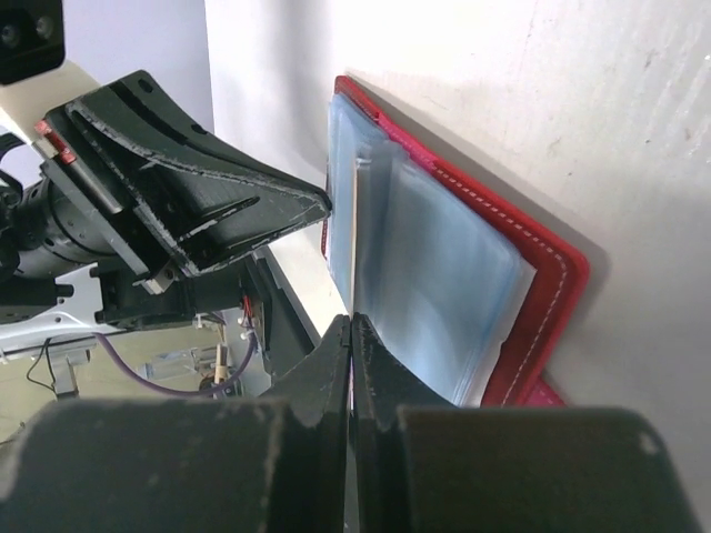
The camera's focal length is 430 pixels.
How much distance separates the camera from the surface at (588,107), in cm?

Around 9.6 cm

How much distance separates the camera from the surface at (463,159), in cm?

Around 13.7 cm

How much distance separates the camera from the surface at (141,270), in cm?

Around 21.8 cm

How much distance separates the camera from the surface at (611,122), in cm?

Around 9.1 cm

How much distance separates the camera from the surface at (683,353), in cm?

Around 8.4 cm

